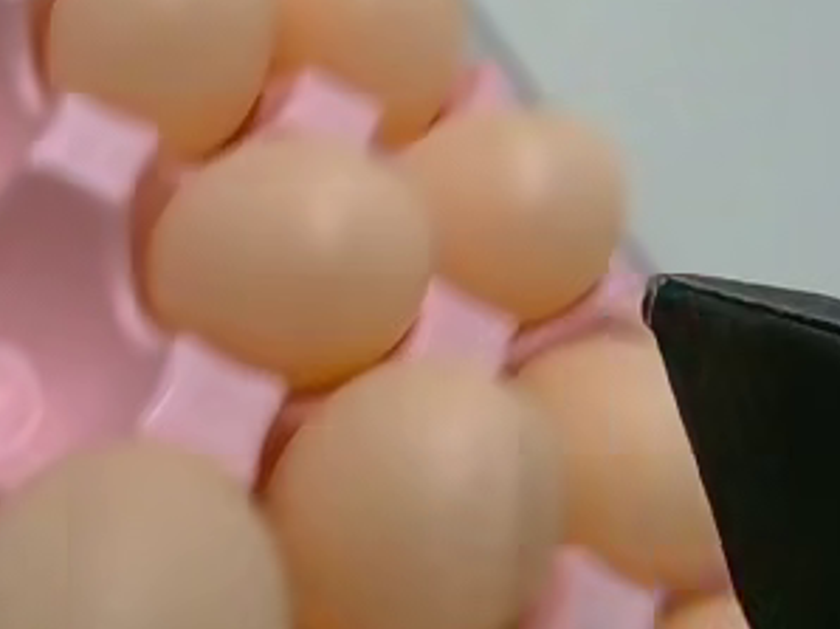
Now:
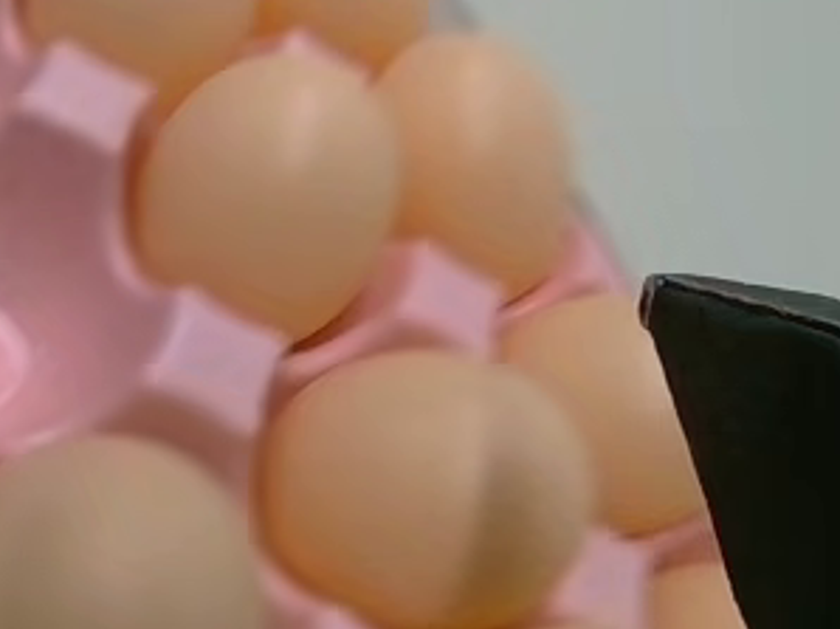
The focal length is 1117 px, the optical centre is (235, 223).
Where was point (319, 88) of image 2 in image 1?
out of view
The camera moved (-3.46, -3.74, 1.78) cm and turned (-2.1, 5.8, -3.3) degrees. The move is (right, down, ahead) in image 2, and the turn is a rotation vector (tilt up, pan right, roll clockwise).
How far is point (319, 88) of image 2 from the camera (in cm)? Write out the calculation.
Same point in image 1: out of view, so can't triangulate
Estimated depth ≈ 16.9 cm
